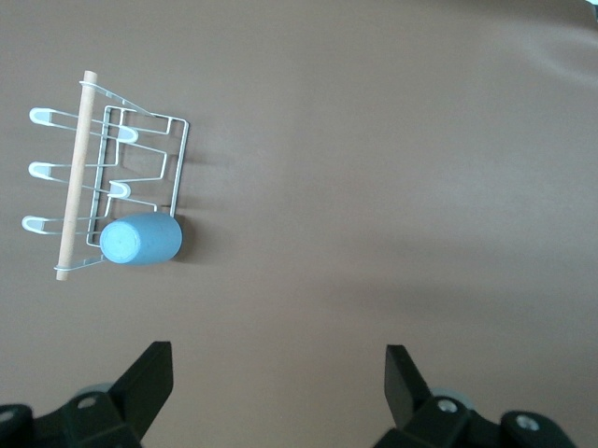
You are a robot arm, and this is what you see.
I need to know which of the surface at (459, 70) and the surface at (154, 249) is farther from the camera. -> the surface at (459, 70)
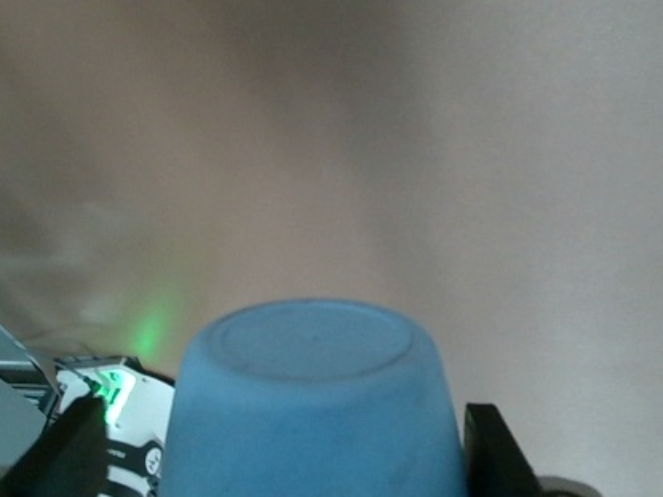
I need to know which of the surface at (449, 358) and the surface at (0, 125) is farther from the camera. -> the surface at (449, 358)
